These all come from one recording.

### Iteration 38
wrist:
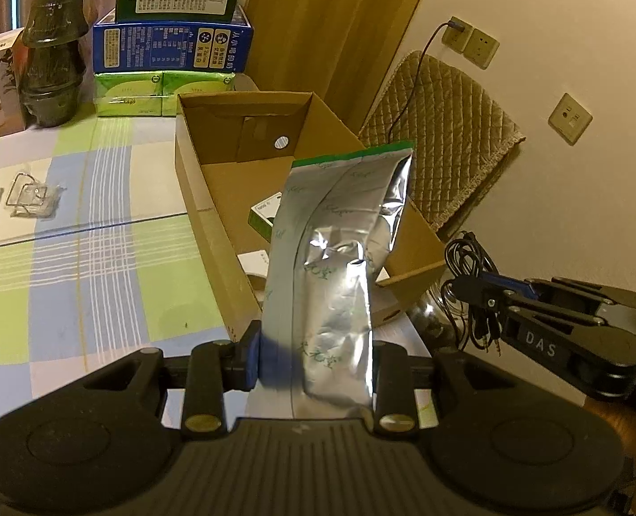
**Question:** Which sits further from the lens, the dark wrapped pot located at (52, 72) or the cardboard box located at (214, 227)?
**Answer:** The dark wrapped pot.


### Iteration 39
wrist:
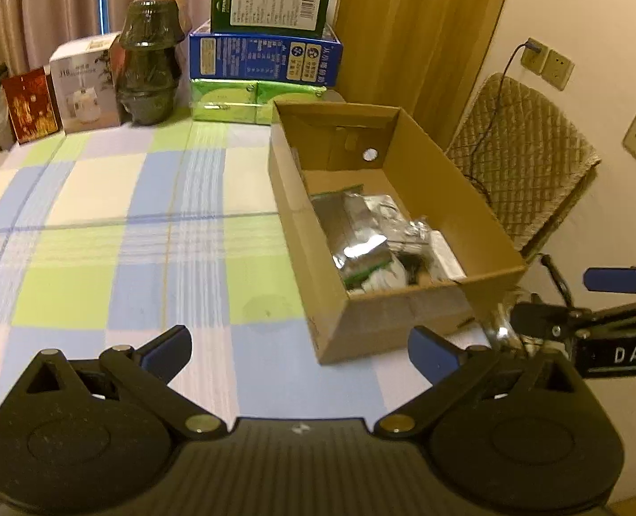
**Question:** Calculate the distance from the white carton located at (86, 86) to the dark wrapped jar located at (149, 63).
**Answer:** About 0.141 m.

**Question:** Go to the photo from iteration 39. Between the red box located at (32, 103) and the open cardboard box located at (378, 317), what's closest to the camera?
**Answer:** The open cardboard box.

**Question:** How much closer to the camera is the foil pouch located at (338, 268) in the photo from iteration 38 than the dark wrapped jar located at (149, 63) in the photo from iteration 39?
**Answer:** 0.349 m.

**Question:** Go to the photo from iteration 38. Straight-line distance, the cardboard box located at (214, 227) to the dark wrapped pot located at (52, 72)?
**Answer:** About 0.451 m.

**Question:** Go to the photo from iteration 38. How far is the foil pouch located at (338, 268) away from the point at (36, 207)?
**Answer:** About 0.463 m.

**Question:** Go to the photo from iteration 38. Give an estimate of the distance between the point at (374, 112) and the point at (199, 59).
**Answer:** About 0.591 m.

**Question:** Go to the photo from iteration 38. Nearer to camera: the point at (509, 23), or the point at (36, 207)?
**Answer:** The point at (36, 207).

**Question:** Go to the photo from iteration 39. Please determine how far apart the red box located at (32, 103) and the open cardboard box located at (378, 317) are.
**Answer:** About 0.728 m.

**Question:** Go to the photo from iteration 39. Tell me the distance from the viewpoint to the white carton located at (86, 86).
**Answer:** About 0.455 m.

